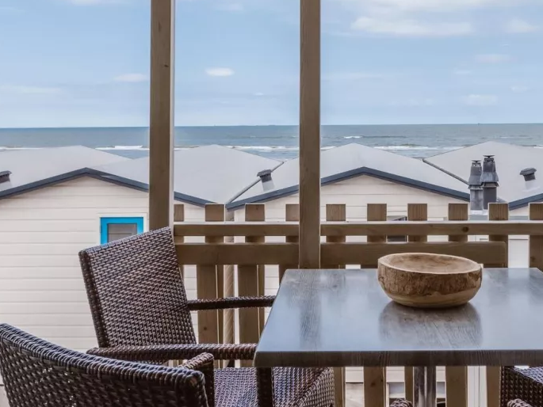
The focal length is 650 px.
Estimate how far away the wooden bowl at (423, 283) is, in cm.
173.1
